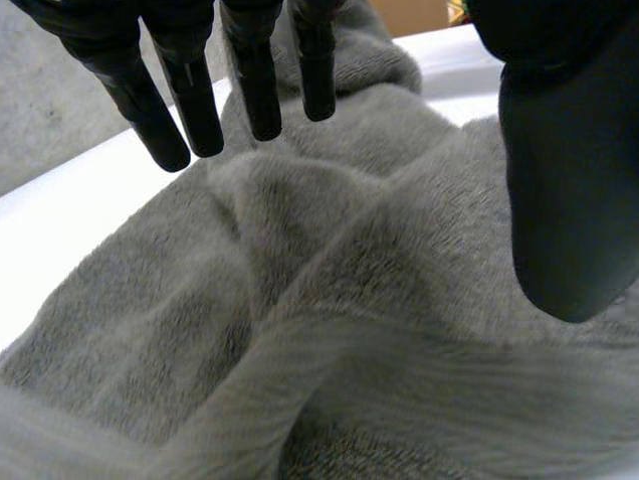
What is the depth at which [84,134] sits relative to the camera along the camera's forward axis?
2.326ft

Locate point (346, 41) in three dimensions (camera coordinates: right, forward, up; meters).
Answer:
(0.025, 0.376, 0.189)

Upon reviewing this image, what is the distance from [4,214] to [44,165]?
6.65 inches

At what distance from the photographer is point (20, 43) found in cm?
62.2

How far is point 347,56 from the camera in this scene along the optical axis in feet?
1.201

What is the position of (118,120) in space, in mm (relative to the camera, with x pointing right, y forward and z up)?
(-384, 749, 228)

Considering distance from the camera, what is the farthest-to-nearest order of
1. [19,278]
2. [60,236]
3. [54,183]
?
[54,183] → [60,236] → [19,278]

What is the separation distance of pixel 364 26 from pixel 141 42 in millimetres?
559

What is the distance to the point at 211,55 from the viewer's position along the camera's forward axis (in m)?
0.892

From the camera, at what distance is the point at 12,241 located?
437 millimetres

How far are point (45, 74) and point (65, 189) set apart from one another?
0.797 ft

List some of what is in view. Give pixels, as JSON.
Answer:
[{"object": "towel", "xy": [340, 302]}]

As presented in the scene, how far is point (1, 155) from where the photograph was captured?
0.620 metres

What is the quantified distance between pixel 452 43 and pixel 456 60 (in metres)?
0.096

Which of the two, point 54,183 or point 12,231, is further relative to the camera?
point 54,183

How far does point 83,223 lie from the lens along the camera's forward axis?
17.14 inches

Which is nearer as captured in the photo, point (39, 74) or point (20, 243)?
point (20, 243)

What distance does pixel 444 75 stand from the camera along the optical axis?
45.9 centimetres
